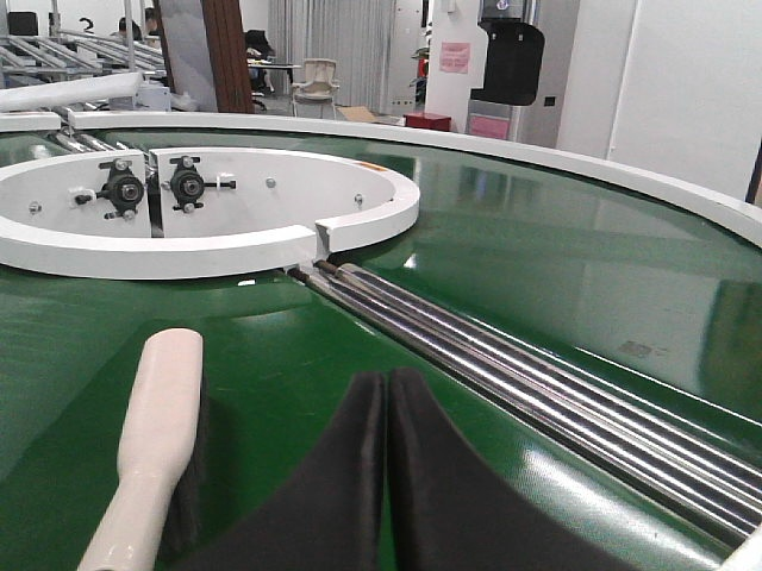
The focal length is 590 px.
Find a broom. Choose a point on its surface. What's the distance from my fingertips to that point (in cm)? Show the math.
Where the fingertips would meet: at (381, 412), depth ≈ 12.0 cm
Broom: at (149, 441), depth ≈ 29.1 cm
Ahead = object depth - fingertip depth = 29.1 - 12.0 = 17.1 cm
Right of the fingertips ≈ -11.4 cm
Down from the fingertips ≈ 5.6 cm
Straight-line distance = √(ahead² + right² + down²) = √(17.1² + (-11.4)² + 5.6²) = 21.3 cm
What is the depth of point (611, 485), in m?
0.370
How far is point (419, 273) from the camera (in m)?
0.702
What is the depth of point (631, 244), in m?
0.854
